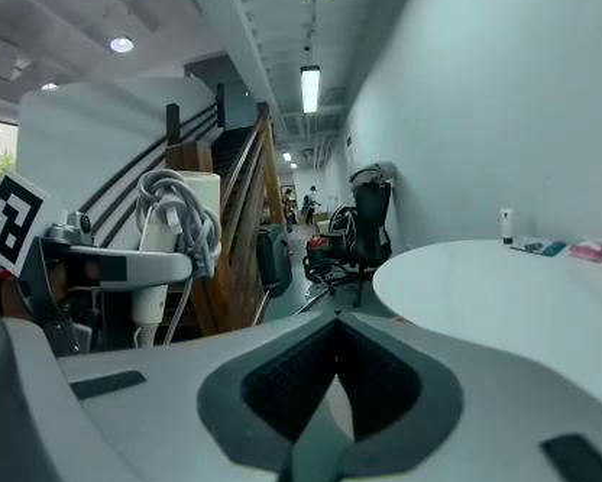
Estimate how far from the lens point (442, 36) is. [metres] Looks like 0.632 metres.
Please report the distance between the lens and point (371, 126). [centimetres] Maybe 200.7 centimetres.
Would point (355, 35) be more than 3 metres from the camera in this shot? No
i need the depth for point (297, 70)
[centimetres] Close to 212.4 centimetres.
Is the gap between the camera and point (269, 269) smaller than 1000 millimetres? No
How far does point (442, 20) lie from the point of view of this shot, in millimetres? I'd estimate 580 millimetres.
